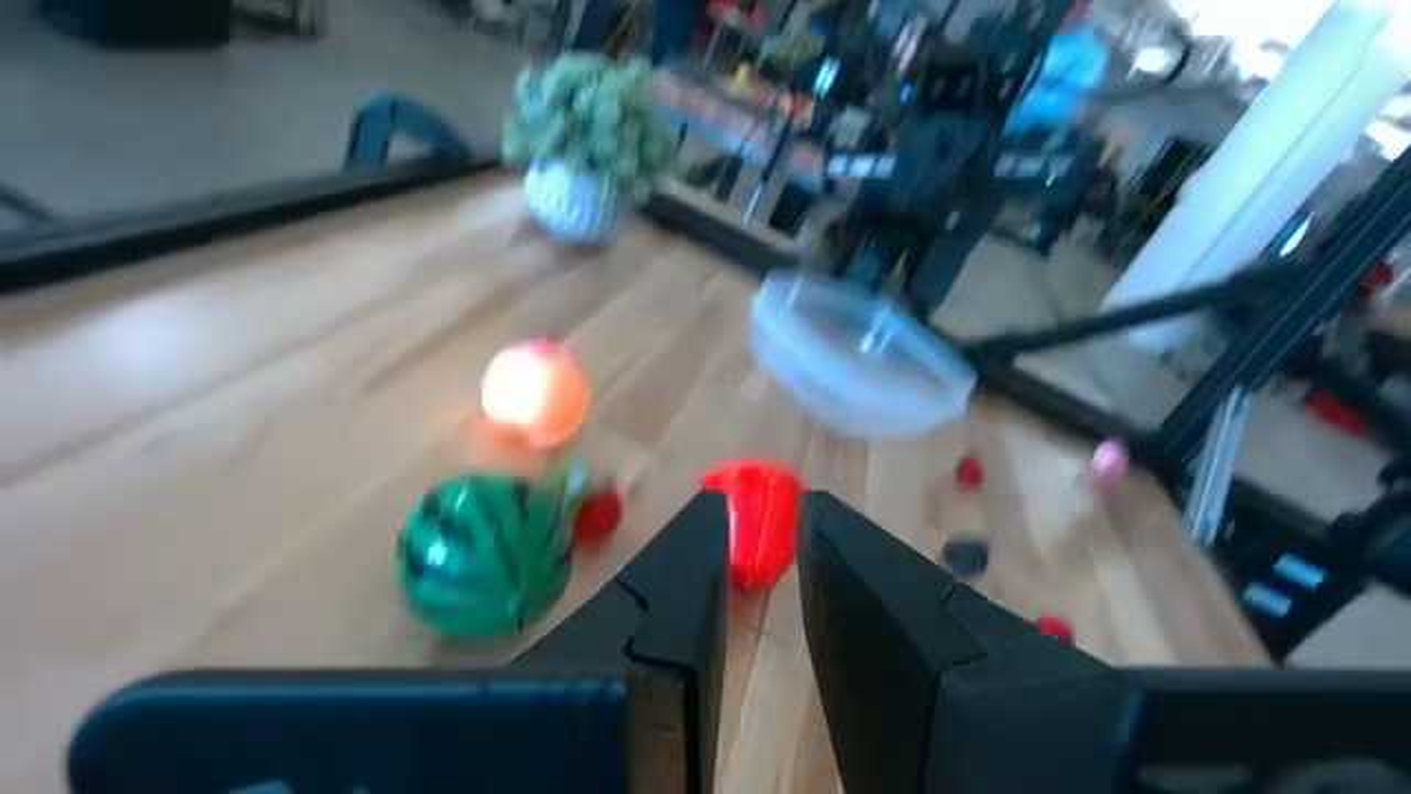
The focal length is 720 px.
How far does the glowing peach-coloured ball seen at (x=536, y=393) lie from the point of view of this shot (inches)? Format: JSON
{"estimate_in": 13.8}
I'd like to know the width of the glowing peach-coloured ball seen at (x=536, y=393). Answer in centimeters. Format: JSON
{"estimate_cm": 5.5}
